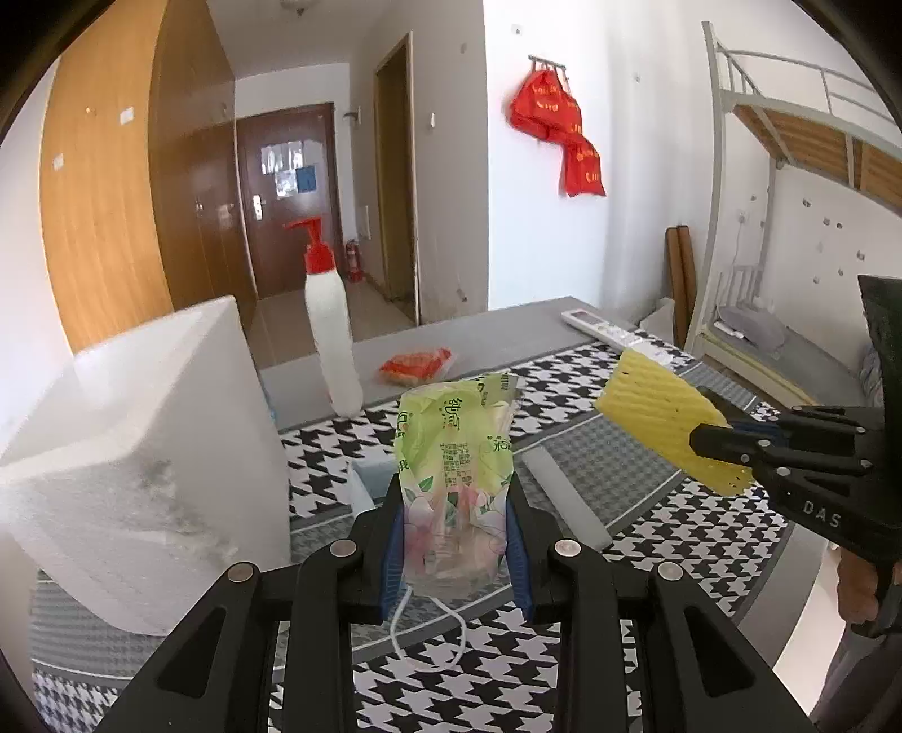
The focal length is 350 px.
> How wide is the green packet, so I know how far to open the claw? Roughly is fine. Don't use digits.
Three centimetres.
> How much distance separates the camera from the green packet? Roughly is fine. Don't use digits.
Twelve centimetres.
